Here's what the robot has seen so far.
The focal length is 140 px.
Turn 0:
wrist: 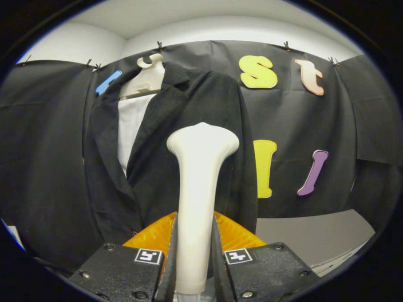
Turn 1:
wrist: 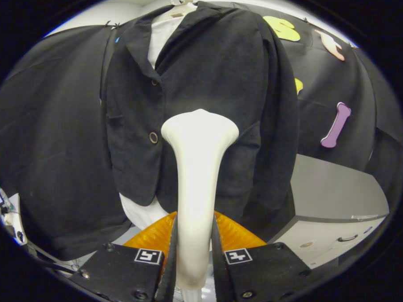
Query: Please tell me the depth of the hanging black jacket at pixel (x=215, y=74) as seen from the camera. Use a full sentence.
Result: The camera is separated from the hanging black jacket at pixel (x=215, y=74) by 205 millimetres.
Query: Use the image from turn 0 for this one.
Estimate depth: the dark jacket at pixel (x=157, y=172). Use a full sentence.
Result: The dark jacket at pixel (x=157, y=172) appears at a camera distance of 243 millimetres.
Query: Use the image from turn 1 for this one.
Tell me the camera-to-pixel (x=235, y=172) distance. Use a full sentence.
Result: The camera is separated from pixel (x=235, y=172) by 244 millimetres.
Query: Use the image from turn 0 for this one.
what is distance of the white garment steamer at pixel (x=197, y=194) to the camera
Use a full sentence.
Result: In camera coordinates, the white garment steamer at pixel (x=197, y=194) has a depth of 124 millimetres.
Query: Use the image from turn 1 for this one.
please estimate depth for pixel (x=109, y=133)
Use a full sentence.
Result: Seen from the camera, pixel (x=109, y=133) lies at a depth of 315 millimetres.
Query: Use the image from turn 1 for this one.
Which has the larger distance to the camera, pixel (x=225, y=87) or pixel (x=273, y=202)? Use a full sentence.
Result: Of pixel (x=225, y=87) and pixel (x=273, y=202), the camera is farther from pixel (x=273, y=202).
